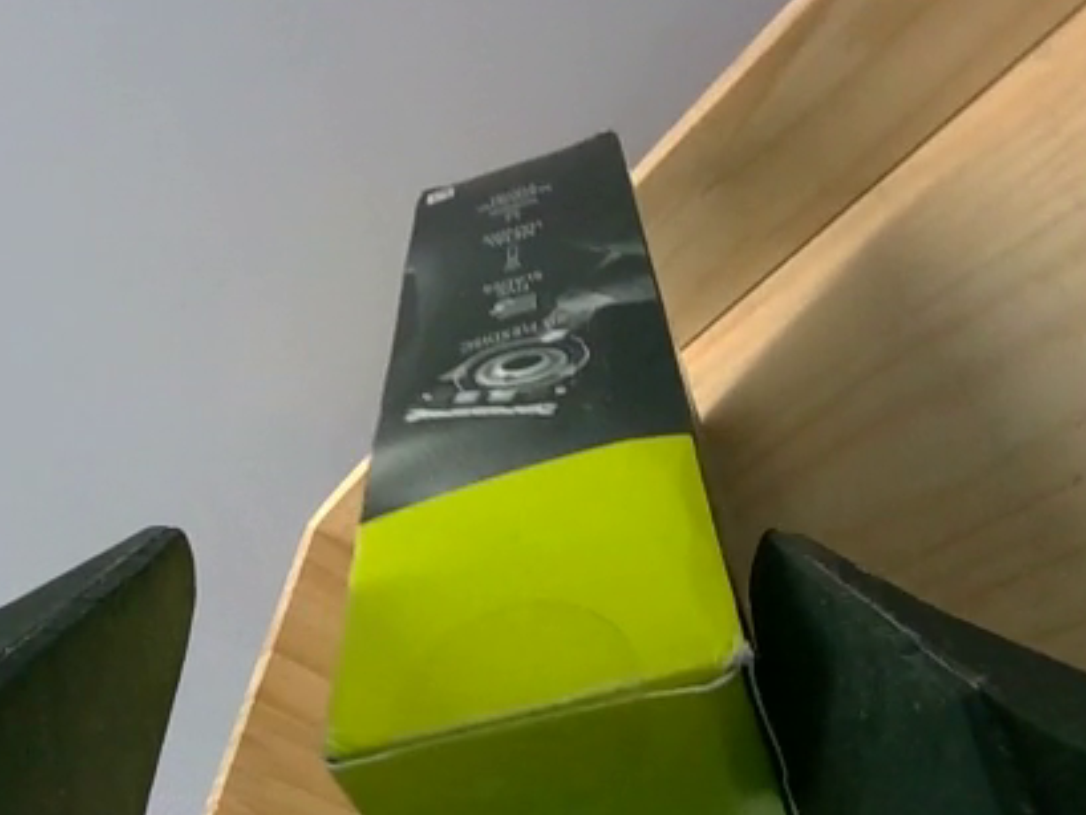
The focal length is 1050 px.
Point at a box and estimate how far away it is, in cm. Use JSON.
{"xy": [550, 744], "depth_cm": 11.1}
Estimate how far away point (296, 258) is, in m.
0.427
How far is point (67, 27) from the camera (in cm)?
37.2
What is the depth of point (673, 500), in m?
0.130
